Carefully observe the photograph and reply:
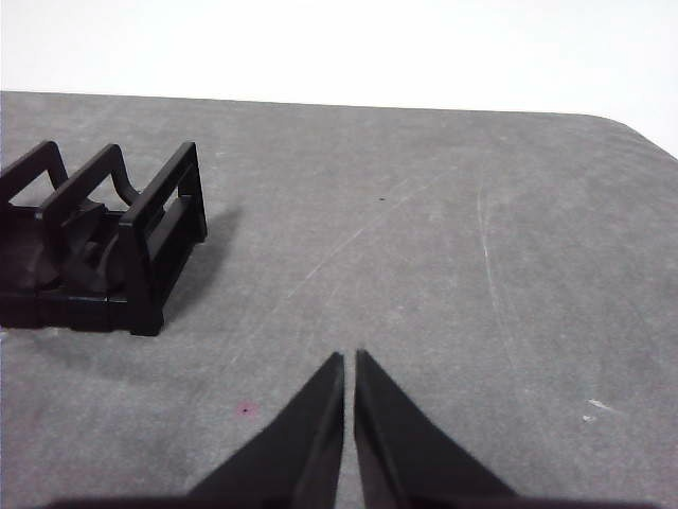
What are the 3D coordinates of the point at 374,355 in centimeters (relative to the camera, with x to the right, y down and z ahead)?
(1.6, 6.1, 28.4)

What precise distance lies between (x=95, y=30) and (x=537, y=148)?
1.939 feet

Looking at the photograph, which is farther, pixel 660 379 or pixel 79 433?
pixel 660 379

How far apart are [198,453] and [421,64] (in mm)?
589

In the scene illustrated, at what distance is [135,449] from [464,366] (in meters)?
0.179

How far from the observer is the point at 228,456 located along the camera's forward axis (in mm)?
226

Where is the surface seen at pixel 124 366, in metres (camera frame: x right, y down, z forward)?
(-0.124, 0.063, 0.267)

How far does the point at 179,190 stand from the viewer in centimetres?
34.8

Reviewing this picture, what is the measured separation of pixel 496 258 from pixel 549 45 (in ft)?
1.393

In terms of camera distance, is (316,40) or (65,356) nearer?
(65,356)

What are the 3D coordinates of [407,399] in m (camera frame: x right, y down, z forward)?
(0.012, 0.029, 0.095)

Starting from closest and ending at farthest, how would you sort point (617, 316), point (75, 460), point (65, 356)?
point (75, 460), point (65, 356), point (617, 316)

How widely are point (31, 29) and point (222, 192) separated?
1.401 feet

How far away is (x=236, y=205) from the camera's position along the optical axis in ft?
1.403

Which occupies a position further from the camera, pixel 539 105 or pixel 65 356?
pixel 539 105

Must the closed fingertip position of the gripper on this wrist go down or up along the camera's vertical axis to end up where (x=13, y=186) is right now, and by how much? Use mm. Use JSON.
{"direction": "up", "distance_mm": 71}

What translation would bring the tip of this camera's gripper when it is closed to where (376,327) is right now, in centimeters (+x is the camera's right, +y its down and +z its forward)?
(1.8, 1.8, 18.1)

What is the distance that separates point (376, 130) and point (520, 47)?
23.8 cm

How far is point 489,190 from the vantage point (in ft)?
1.579

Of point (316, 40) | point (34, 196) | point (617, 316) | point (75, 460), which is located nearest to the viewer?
point (75, 460)

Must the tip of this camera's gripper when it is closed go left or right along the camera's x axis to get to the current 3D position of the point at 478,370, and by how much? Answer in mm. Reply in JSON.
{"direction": "right", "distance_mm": 75}

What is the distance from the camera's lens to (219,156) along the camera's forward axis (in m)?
0.517

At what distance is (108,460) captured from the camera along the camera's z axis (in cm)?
22.0

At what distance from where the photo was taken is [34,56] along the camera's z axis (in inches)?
25.47

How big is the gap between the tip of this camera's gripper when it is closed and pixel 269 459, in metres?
0.050

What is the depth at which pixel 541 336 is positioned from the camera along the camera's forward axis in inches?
12.02

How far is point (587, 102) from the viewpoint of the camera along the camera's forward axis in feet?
2.268
